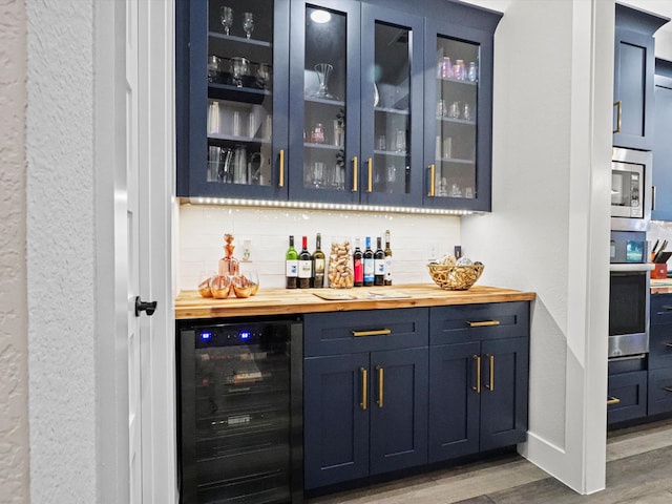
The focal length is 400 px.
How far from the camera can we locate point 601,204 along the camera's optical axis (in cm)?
197

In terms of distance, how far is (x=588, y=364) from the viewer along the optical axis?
1965mm

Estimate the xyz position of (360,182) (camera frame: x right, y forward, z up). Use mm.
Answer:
(139, 2248, 392)

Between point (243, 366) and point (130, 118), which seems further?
point (243, 366)

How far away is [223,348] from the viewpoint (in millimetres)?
1683

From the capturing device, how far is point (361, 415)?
6.21ft

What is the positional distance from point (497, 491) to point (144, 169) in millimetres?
2102

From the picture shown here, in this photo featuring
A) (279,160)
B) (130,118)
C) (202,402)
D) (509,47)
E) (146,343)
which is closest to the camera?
(130,118)

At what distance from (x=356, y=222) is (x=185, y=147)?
1.12 metres

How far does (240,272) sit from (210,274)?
305 millimetres

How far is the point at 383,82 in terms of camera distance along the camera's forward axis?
7.65 ft

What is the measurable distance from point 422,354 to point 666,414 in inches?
84.2

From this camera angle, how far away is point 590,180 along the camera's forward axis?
1.95 m

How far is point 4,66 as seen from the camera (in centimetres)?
26

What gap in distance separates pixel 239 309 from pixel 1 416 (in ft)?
4.73

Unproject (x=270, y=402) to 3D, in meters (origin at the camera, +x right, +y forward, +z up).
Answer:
(-0.29, 1.76, -0.66)

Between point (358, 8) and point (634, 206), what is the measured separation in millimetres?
2147

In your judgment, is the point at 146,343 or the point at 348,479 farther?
the point at 348,479

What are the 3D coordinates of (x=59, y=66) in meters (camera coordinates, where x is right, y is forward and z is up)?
(-0.22, 0.32, 0.15)

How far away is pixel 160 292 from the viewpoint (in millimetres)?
1401

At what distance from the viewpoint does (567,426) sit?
2035 mm

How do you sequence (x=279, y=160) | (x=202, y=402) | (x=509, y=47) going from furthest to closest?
(x=509, y=47), (x=279, y=160), (x=202, y=402)

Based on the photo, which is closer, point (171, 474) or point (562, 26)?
point (171, 474)
